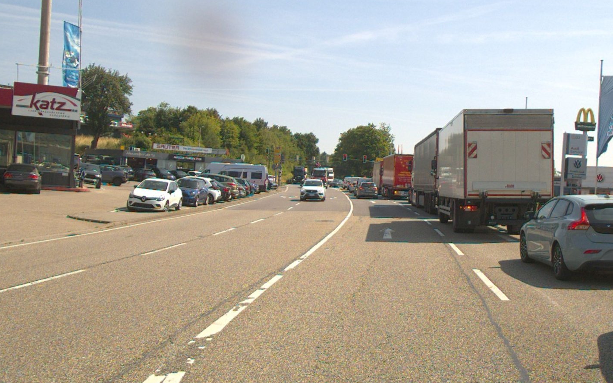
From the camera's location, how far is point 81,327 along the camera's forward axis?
7.46m

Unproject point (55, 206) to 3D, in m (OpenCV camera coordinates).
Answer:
(-10.52, 0.60, 29.75)

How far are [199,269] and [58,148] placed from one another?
29.9 metres

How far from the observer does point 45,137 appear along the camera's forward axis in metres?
39.5

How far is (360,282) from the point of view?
10887 millimetres

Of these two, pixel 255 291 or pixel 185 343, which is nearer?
pixel 185 343

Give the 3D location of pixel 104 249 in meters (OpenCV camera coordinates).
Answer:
(-4.71, 1.28, 16.50)

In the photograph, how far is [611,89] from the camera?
113 feet

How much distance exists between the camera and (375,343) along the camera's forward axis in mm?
6713

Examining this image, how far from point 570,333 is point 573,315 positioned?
1.18m

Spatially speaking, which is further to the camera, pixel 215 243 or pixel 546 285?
pixel 215 243

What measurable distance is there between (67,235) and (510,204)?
13613 millimetres

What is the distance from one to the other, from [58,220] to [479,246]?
14323mm

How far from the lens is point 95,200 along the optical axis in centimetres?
3589

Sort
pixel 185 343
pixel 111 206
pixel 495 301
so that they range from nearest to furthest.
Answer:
pixel 185 343 → pixel 495 301 → pixel 111 206

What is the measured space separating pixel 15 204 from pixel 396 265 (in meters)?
20.8

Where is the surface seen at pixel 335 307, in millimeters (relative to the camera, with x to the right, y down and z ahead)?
(370, 1390, 8760)

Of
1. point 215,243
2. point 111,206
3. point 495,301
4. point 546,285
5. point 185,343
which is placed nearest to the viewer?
point 185,343

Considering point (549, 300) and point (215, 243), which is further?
point (215, 243)

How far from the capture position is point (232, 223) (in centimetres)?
2654

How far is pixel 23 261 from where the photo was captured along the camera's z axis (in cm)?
1368

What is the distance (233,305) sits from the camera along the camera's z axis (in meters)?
8.77

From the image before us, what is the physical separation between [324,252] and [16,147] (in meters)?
28.6
